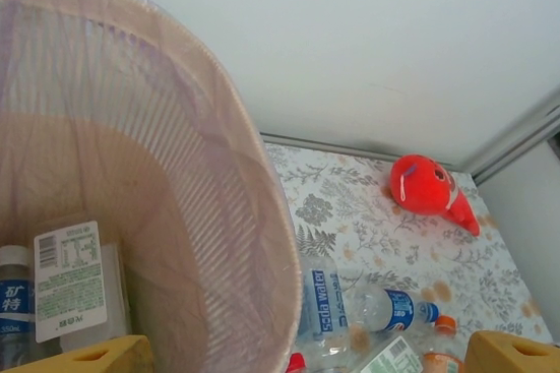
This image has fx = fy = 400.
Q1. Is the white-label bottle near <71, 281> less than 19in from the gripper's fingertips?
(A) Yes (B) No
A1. A

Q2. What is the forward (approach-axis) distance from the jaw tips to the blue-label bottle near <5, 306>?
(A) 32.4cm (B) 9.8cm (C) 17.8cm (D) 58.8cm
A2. C

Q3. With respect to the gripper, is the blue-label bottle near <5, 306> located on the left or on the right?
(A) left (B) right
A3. A

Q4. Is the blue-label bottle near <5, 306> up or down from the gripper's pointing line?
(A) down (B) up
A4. A

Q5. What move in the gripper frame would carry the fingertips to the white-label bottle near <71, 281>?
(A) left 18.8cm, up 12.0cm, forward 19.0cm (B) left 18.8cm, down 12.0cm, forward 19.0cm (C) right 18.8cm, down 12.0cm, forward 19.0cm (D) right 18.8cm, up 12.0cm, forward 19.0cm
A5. B

